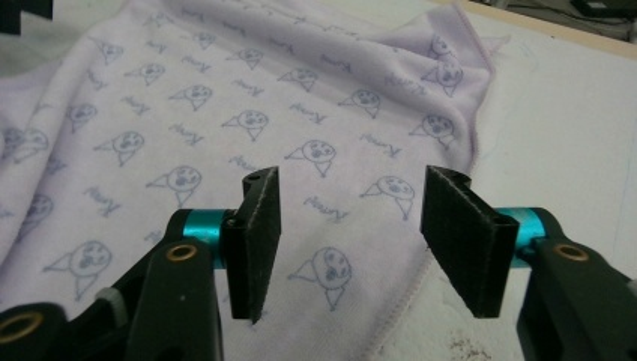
Give the depth of the spot at pixel (146,56) relative to the camera. [inches] A rough figure will do.

I'd estimate 11 inches.

How far is the spot at pixel (23,196) from where the picture was taken? [inches] A rough figure will do.

Roughly 7 inches.

closest to cam between the spot at pixel (47,115) and the spot at pixel (128,259)?

The spot at pixel (128,259) is closer.

What's the distance between the spot at pixel (23,196) and the spot at pixel (287,91)? [inches] A rough figure will do.

~7 inches

Tell me: the spot at pixel (486,313) or the spot at pixel (287,91), which is nearer the camera?

The spot at pixel (486,313), I think.

What is the Euclidean distance between the spot at pixel (128,259) and the spot at pixel (486,313)? [inches] A rough figure will do.

6 inches or so.

